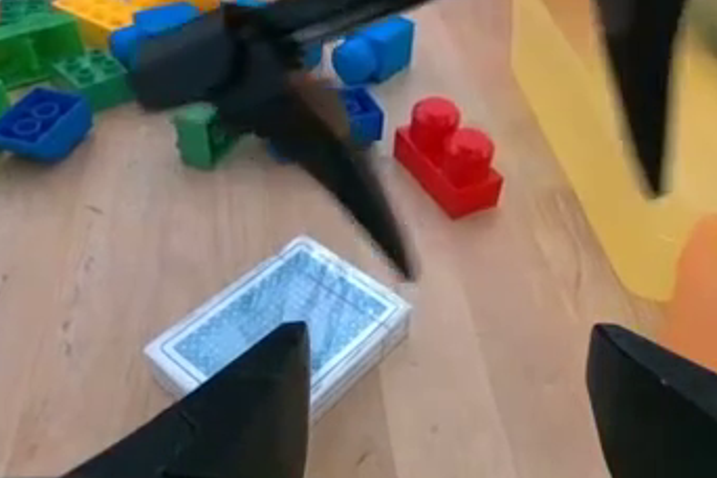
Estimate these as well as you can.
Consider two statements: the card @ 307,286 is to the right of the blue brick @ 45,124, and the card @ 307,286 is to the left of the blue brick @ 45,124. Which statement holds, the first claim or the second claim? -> the first claim
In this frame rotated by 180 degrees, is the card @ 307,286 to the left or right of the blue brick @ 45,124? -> left
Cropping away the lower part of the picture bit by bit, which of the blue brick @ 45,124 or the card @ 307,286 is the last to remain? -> the blue brick
